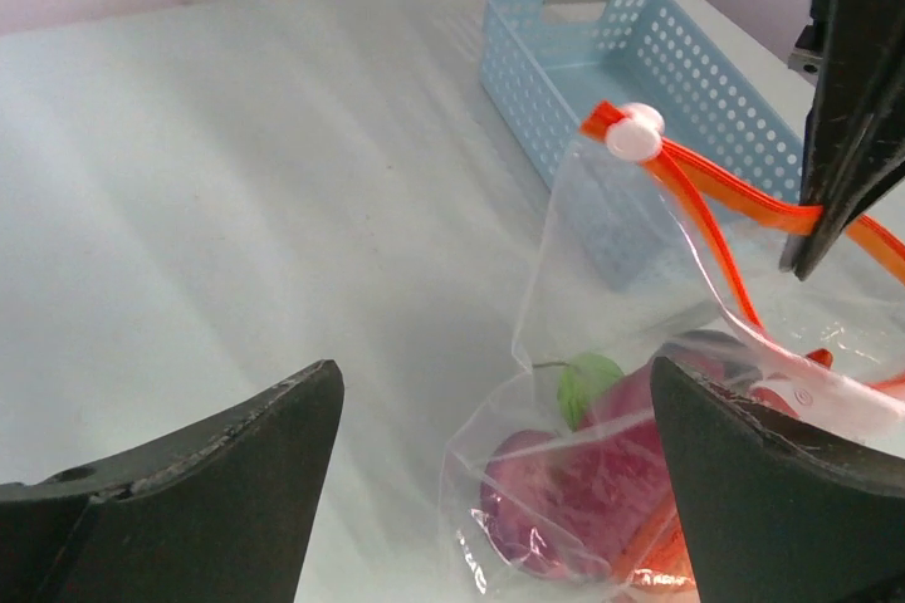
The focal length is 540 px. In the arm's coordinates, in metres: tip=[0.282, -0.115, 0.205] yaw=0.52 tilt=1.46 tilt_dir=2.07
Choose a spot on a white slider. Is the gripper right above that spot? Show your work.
White slider: at (635, 135)
Spot straight below the gripper: (423, 521)
Gap right in the image ≈ 0.034 m
Gap up in the image ≈ 0.061 m
Image right, in the arm's axes = (cos(yaw), sin(yaw)) = (cos(0.52), sin(0.52)) = (0.868, 0.497)
Image up, in the arm's axes = (-sin(yaw), cos(yaw)) = (-0.497, 0.868)
Move = gap right × image right + gap up × image up = 0.034 × (0.868, 0.497) + 0.061 × (-0.497, 0.868) = (-0.001, 0.070) m
New position = tip + move = (0.282, -0.115) + (-0.001, 0.070) = (0.281, -0.045) m
Distance to move = √((-0.001)² + 0.070²) = 0.070 m
Lined up (within 0.02 m)? 0.070 ≥ 0.02, so no
